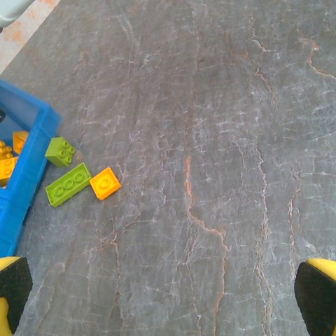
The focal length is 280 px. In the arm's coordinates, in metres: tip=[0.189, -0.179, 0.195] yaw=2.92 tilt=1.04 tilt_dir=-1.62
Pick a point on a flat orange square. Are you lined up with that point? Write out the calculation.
Flat orange square: at (106, 184)
Spot straight below the gripper: (226, 314)
Error right in the image ≈ -0.131 m
Error up in the image ≈ 0.150 m
Image right, in the arm's axes = (cos(yaw), sin(yaw)) = (cos(2.92), sin(2.92)) = (-0.976, 0.220)
Image up, in the arm's axes = (-sin(yaw), cos(yaw)) = (-0.220, -0.976)
Move = error right * image right + error up * image up = -0.131 * (-0.976, 0.220) + 0.150 * (-0.220, -0.976) = (0.095, -0.175) m
New position = tip + move = (0.189, -0.179) + (0.095, -0.175) = (0.284, -0.354) m
Distance to move = sqrt(0.095^2 + (-0.175)^2) = 0.199 m
Lined up (within 0.02 m)? 0.199 >= 0.02, so no
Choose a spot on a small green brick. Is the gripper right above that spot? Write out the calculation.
Small green brick: at (61, 151)
Spot straight below the gripper: (226, 314)
Error right in the image ≈ -0.199 m
Error up in the image ≈ 0.204 m
Image right, in the arm's axes = (cos(yaw), sin(yaw)) = (cos(2.92), sin(2.92)) = (-0.976, 0.220)
Image up, in the arm's axes = (-sin(yaw), cos(yaw)) = (-0.220, -0.976)
Move = error right * image right + error up * image up = -0.199 * (-0.976, 0.220) + 0.204 * (-0.220, -0.976) = (0.149, -0.243) m
New position = tip + move = (0.189, -0.179) + (0.149, -0.243) = (0.338, -0.422) m
Distance to move = sqrt(0.149^2 + (-0.243)^2) = 0.285 m
Lined up (within 0.02 m)? 0.285 >= 0.02, so no
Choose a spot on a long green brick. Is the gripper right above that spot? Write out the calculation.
Long green brick: at (67, 184)
Spot straight below the gripper: (226, 314)
Error right in the image ≈ -0.191 m
Error up in the image ≈ 0.160 m
Image right, in the arm's axes = (cos(yaw), sin(yaw)) = (cos(2.92), sin(2.92)) = (-0.976, 0.220)
Image up, in the arm's axes = (-sin(yaw), cos(yaw)) = (-0.220, -0.976)
Move = error right * image right + error up * image up = -0.191 * (-0.976, 0.220) + 0.160 * (-0.220, -0.976) = (0.151, -0.198) m
New position = tip + move = (0.189, -0.179) + (0.151, -0.198) = (0.340, -0.377) m
Distance to move = sqrt(0.151^2 + (-0.198)^2) = 0.249 m
Lined up (within 0.02 m)? 0.249 >= 0.02, so no
